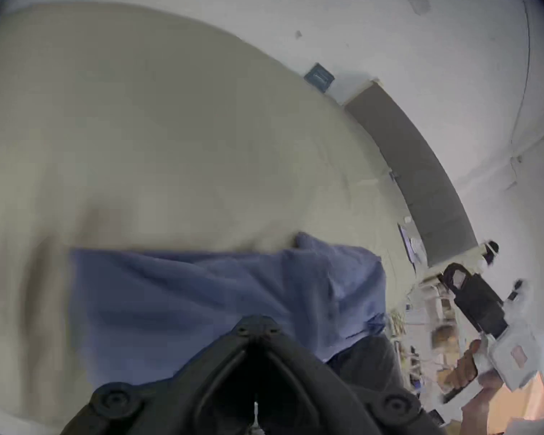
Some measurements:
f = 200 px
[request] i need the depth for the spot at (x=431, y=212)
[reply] About 82.9 centimeters from the camera.
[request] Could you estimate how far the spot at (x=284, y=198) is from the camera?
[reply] I'd estimate 29.8 centimeters.
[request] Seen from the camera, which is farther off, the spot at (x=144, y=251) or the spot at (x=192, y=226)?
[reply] The spot at (x=192, y=226), I'd say.
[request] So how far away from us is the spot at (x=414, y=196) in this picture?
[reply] I'd say 89.3 centimeters.
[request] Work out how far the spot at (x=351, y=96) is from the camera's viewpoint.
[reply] 122.8 centimeters or so.
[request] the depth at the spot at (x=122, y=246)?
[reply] The depth is 13.3 centimeters.
